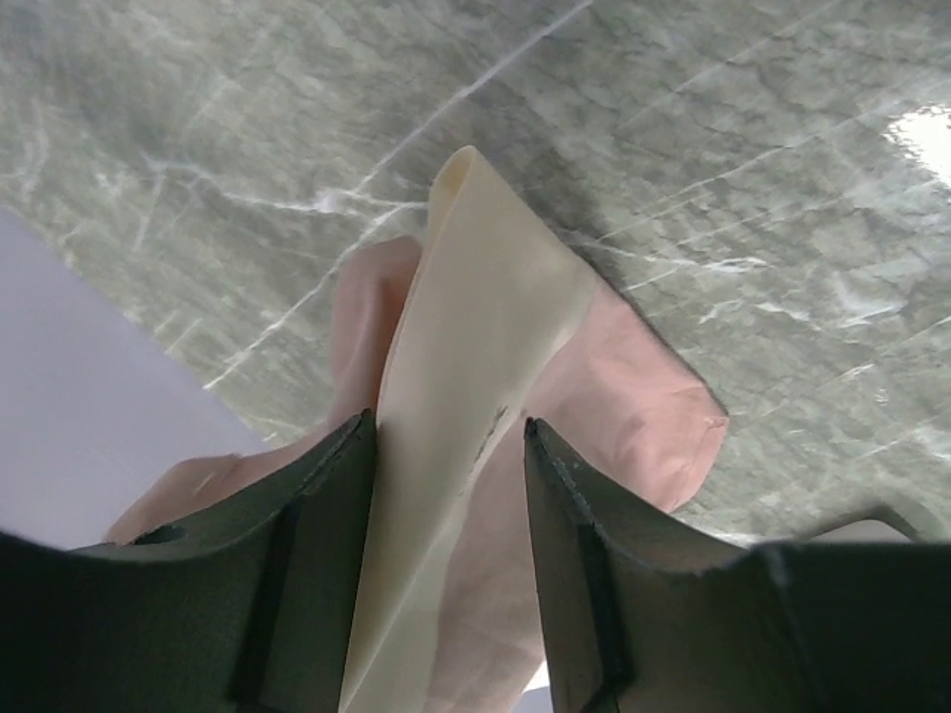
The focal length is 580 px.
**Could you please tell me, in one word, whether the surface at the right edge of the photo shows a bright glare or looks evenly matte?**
Glare

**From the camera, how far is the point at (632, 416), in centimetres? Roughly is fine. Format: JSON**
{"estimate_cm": 28}

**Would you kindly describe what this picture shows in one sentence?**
Two dark gripper fingers are positioned around a folded piece of pink and cream fabric lying on a grey-green, marble-patterned surface with pale veins.

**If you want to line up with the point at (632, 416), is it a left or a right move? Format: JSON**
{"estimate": "right"}

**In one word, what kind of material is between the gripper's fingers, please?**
Fabric

